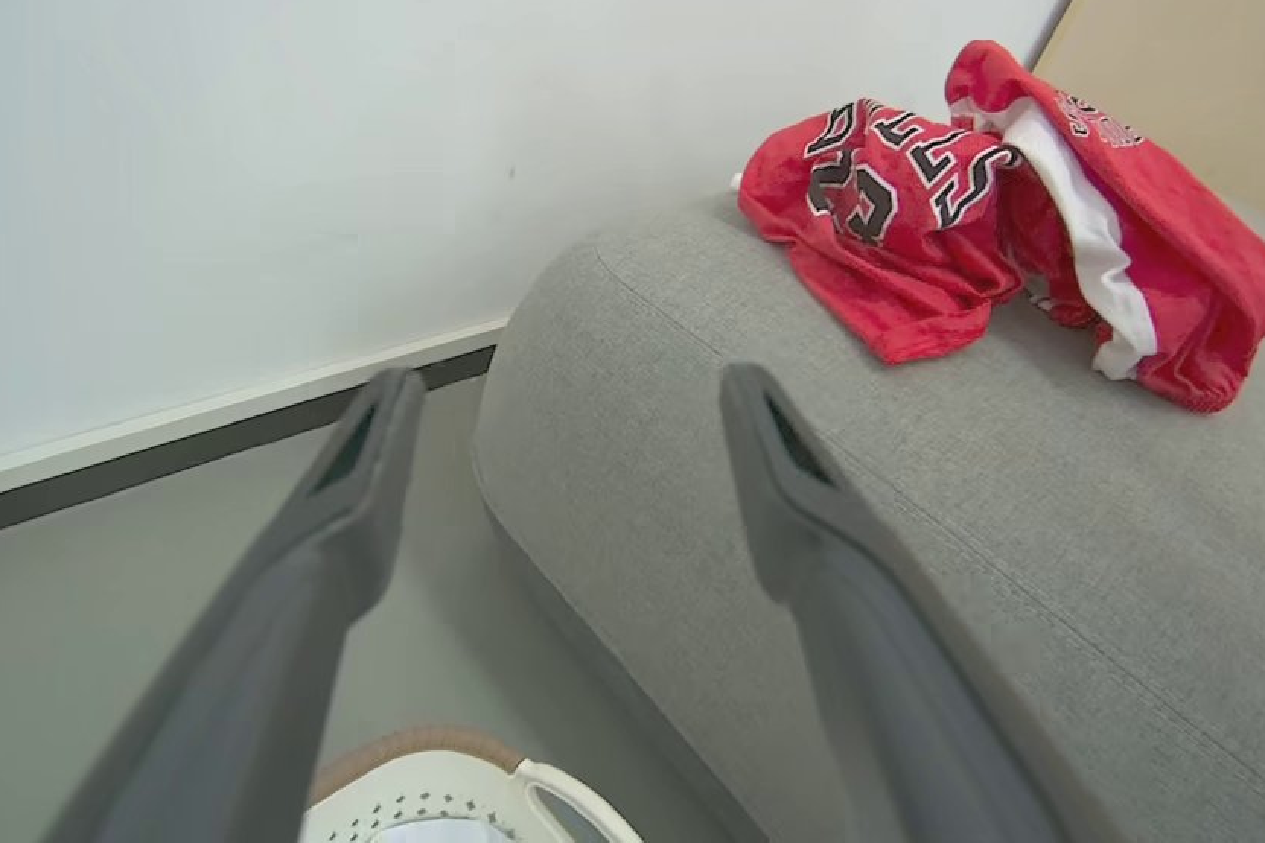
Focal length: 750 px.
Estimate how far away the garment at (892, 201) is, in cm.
47.5
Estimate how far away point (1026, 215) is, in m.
0.439
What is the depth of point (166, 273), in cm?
55.8
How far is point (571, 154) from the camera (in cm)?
77.4
